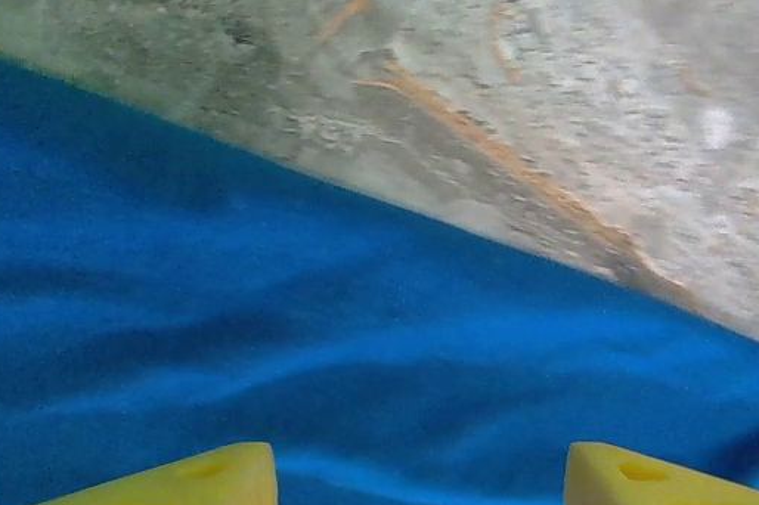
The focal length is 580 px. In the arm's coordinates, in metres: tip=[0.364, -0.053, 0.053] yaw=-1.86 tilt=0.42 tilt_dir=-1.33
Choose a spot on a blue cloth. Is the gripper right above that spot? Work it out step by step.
Blue cloth: pixel (157, 297)
Going straight down, the gripper lands at: (361, 384)
Gap right in the picture: about -0.038 m
Gap up in the picture: about 0.024 m
Picture right, in the arm's axes = (cos(yaw), sin(yaw)) = (cos(-1.86), sin(-1.86)) = (-0.285, -0.958)
Picture up, in the arm's axes = (-sin(yaw), cos(yaw)) = (0.958, -0.285)
Move = gap right * picture right + gap up * picture up = -0.038 * (-0.285, -0.958) + 0.024 * (0.958, -0.285) = (0.034, 0.030) m
Goal = tip + move = (0.364, -0.053) + (0.034, 0.030) = (0.398, -0.023) m
Length of the move = sqrt(0.034^2 + 0.030^2) = 0.045 m
Lined up (within 0.02 m)? 0.045 >= 0.02, so no
